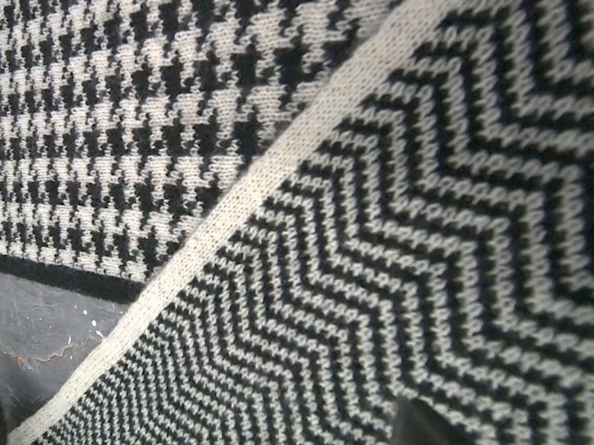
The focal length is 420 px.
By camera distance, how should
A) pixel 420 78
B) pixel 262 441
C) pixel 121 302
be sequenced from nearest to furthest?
pixel 420 78 < pixel 262 441 < pixel 121 302

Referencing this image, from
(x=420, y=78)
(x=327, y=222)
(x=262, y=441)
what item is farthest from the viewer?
(x=262, y=441)

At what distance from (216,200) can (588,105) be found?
5.15 inches

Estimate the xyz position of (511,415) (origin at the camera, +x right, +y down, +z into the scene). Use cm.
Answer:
(6.4, 5.5, 15.8)

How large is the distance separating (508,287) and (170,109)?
0.15 m

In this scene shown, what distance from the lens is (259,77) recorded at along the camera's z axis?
175mm

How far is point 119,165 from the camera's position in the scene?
0.705 ft

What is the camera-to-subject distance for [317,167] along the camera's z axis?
0.560 feet

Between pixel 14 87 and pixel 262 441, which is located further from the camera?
pixel 14 87

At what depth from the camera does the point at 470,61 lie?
0.478 ft

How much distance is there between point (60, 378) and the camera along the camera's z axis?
26.3cm

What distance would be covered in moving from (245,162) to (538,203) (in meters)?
0.10

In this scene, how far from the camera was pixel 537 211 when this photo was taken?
0.478 ft

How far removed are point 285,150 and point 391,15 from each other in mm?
59

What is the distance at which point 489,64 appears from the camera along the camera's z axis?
144mm

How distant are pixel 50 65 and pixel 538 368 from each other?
26.8 centimetres

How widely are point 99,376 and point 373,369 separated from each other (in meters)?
0.17

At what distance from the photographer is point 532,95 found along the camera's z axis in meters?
0.14

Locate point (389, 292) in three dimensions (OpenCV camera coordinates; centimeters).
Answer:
(3.1, 2.2, 16.7)

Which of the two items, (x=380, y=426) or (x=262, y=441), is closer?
(x=380, y=426)

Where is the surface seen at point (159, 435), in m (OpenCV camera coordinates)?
(-0.076, 0.107, 0.229)

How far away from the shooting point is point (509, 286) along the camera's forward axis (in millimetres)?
152

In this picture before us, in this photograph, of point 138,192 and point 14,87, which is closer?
point 138,192
